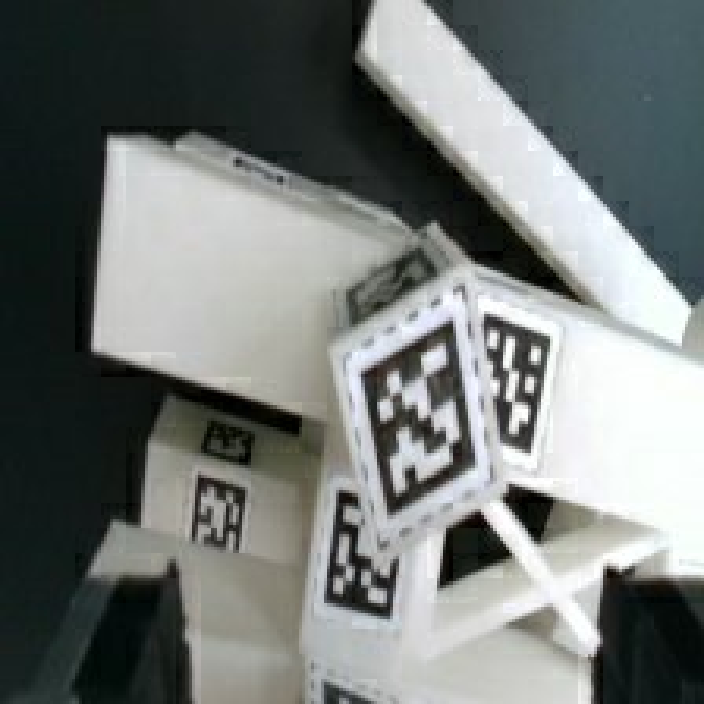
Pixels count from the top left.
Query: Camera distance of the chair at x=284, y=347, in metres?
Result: About 0.124 metres from the camera.
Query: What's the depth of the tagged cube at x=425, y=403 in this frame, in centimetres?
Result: That's 9.9 centimetres.
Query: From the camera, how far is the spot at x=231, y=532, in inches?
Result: Its depth is about 7.8 inches.
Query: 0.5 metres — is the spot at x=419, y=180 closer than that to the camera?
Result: yep
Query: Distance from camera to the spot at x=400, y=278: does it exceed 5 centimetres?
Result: yep
